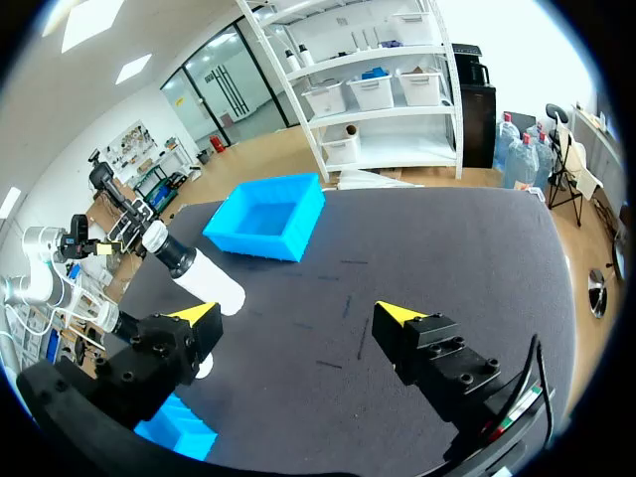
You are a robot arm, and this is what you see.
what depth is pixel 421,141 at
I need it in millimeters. 1353mm
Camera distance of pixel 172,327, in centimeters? 6.2cm
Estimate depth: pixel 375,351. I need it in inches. 8.8in
